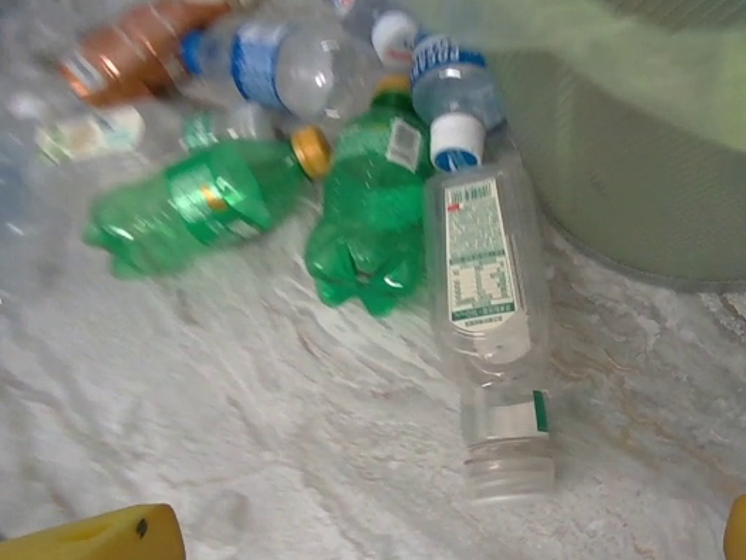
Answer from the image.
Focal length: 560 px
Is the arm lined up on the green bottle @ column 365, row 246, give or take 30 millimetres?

no

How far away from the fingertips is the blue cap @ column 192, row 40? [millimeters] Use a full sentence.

Distance from the claw tips to the blue cap @ column 192, row 40 is estimated at 437 millimetres.

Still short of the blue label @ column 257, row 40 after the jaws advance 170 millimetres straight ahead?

yes

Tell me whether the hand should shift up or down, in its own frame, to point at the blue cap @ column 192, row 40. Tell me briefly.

Go up.

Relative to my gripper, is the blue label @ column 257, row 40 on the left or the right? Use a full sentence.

To bring the tool in line with the blue label @ column 257, row 40, nudge it left.

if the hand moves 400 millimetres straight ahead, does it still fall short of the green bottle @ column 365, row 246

no

